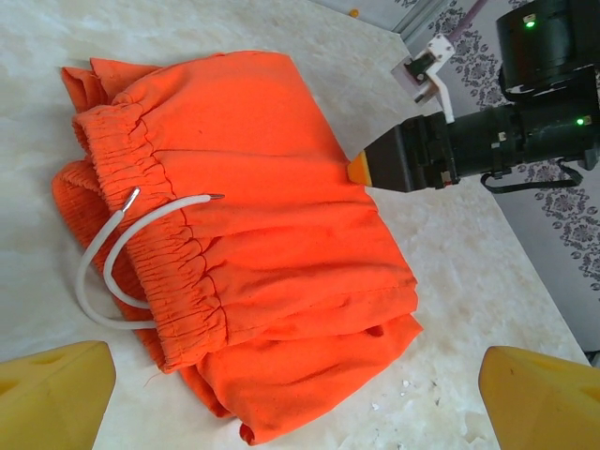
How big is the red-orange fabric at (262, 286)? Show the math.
Actual size ≈ 30.7 cm
Opposite edges: (134, 65), (332, 406)
Size in the image = √((332 - 134)² + (406 - 65)²) = 394 px
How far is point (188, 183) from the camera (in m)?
0.253
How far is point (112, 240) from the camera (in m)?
0.224
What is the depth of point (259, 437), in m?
0.212
